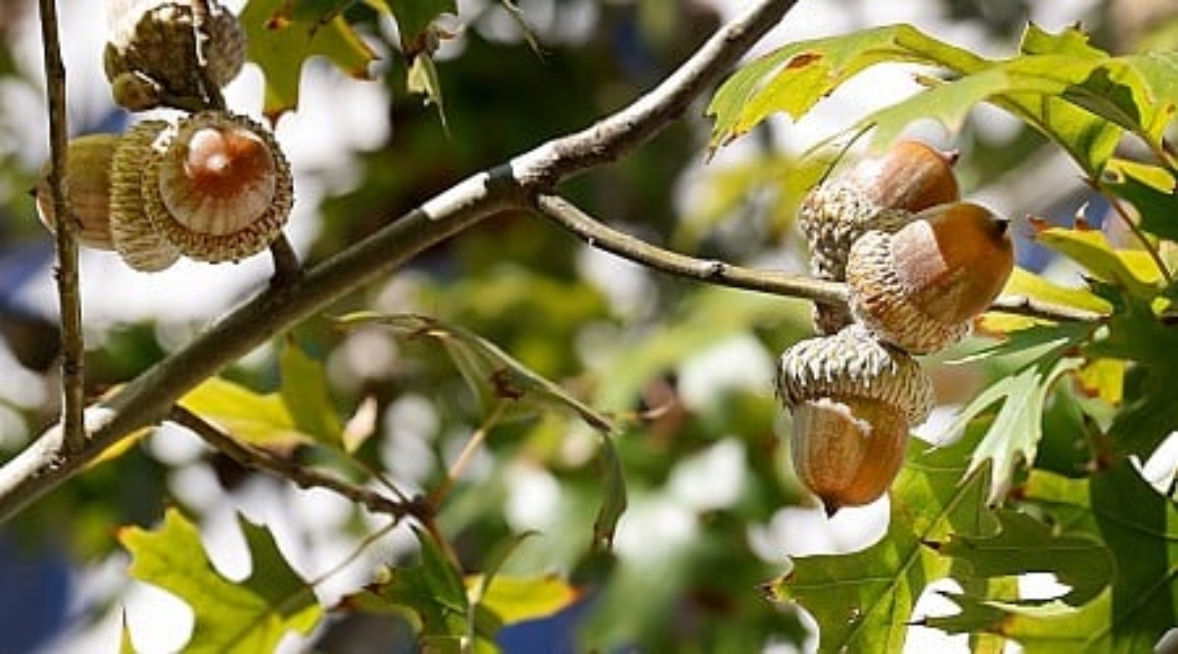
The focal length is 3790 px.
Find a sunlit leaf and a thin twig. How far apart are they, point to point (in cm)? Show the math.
Sunlit leaf: at (818, 74), depth ≈ 51.9 cm
Thin twig: at (747, 273), depth ≈ 49.6 cm
Difference across the image ≈ 3.0 cm
Depth difference = 51.9 − 49.6 = 2.3 cm
Distance = √(difference across the image² + depth difference²) = √(3.0² + 2.3²) = 3.8 cm
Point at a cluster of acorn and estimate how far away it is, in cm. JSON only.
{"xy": [886, 312], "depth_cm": 50.3}
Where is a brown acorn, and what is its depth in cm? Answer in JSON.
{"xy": [870, 210], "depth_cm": 52.2}
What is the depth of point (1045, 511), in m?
0.495
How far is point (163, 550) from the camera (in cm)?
61.2
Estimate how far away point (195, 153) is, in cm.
52.0
